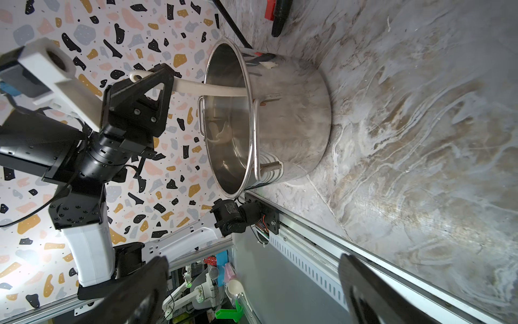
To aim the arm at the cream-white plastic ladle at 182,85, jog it 10 centimetres to the left and 6 centimetres up.
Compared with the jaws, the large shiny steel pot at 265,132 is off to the right.
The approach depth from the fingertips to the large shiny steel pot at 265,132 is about 18 centimetres.
